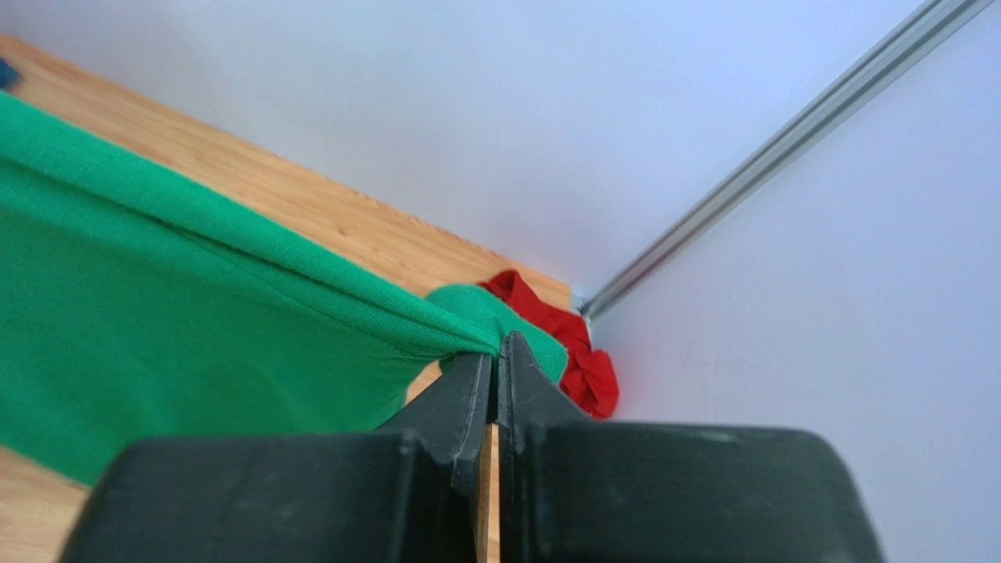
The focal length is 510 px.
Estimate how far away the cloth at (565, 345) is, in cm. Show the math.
Actual size ≈ 25.8 cm
Edges: (506, 270), (614, 408)
Size in the image = sqrt((614 - 506)^2 + (408 - 270)^2) = 175 px
Depth = focal length * actual size / size in the image = 510 * 25.8 / 175 = 75.2 cm
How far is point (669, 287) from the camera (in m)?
0.745
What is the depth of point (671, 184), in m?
0.700
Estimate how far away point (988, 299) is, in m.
0.361
